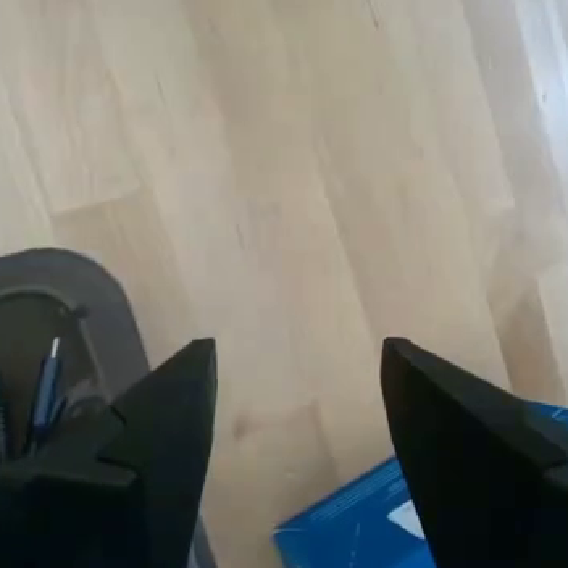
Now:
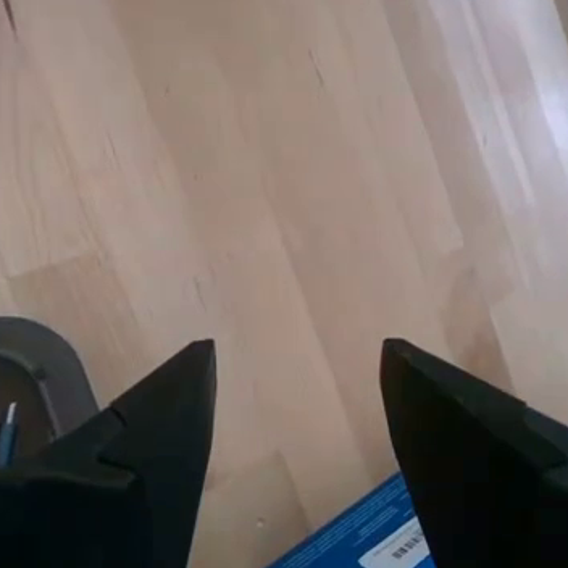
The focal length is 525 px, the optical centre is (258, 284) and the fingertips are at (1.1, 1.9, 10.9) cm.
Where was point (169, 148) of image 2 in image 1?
[216, 89]
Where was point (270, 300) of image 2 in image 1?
[311, 253]
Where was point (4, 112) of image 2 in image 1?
[50, 44]
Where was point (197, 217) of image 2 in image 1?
[242, 162]
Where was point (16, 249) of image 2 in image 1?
[61, 186]
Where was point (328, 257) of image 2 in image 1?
[372, 211]
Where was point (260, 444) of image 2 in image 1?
[294, 395]
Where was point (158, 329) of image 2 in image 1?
[198, 274]
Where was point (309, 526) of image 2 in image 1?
[339, 478]
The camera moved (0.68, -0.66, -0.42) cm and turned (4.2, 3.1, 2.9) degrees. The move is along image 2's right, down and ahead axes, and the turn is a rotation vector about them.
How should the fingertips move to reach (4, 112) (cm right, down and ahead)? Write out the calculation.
In image 1: (50, 44)
Lens distortion: small
Corrected for the turn = (50, 44) rotated by (-4.2, -3.1, -2.9) degrees = (12, 95)
Shift in y = 95 − 112 = -17 px
Pixels from centre = 95 − 284 = -189 px
Depth = (focal length × move down − pixels from centre × move ahead) ÷ shift = (525 × (-0.66) − (-189) × (-0.42)) ÷ (-17) = (-346.5 − 79.38) ÷ (-17) = -425.88 ÷ (-17) = 25.1 cm
Right of the camera ≈ -12.2 cm
Down from the camera ≈ -8.3 cm
Offset = (right, down, depth) − fingertips = (-12.2, -8.3, 25.1) − (1.1, 1.9, 10.9) = (-13.3, -10.2, 14.2) cm
Between the fingers? no
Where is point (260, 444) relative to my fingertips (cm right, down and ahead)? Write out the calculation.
In image 1: (294, 395)
Lens distortion: small
Corrected for the turn = (294, 395) rotated by (-4.2, -3.1, -2.9) degrees = (273, 434)
Shift in x = 273 − 260 = 13 px
Pixels from centre = 273 − 258 = 15 px
Depth = (focal length × move right − pixels from centre × move ahead) ÷ shift = (525 × 0.68 − 15 × (-0.42)) ÷ 13 = (357 − (-6.3)) ÷ 13 = 363.3 ÷ 13 = 27.9 cm
Right of the camera = (x − centre x) × depth ÷ focal length = (260 − 258) × 27.9 ÷ 525 = 0.1 cm
Down from the camera = (y − centre y) × depth ÷ focal length = (444 − 284) × 27.9 ÷ 525 = 8.5 cm
Offset = (right, down, depth) − fingertips = (0.1, 8.5, 27.9) − (1.1, 1.9, 10.9) = (-1.0, 6.6, 17.0) cm
Between the fingers? no
